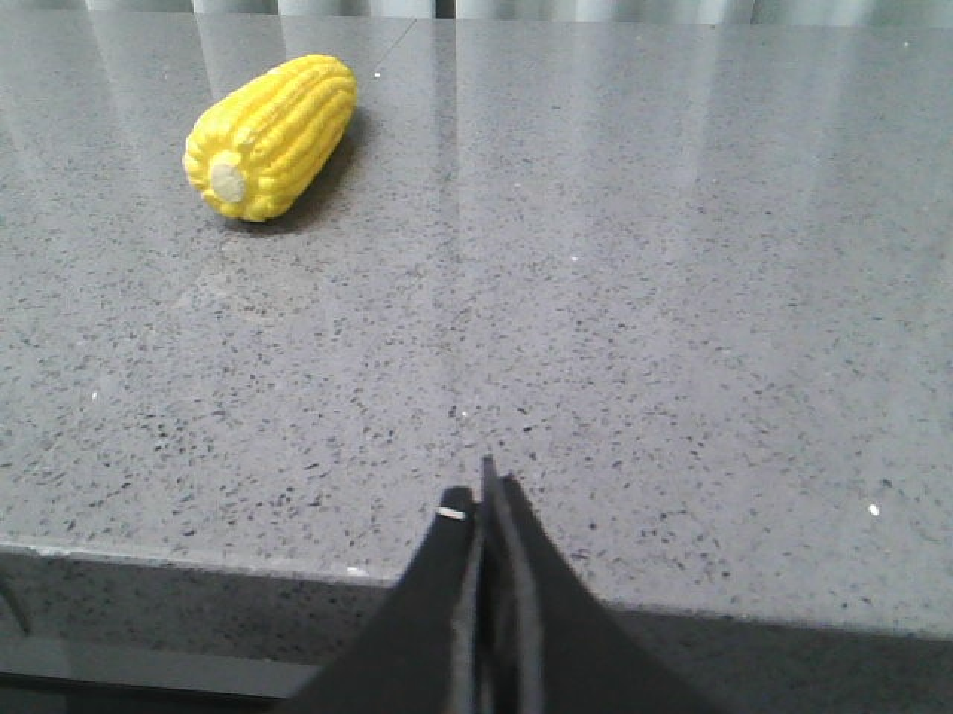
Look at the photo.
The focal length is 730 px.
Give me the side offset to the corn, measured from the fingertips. 0.091 metres left
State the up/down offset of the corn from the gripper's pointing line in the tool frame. 0.040 metres up
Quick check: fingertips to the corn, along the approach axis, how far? ~0.211 metres
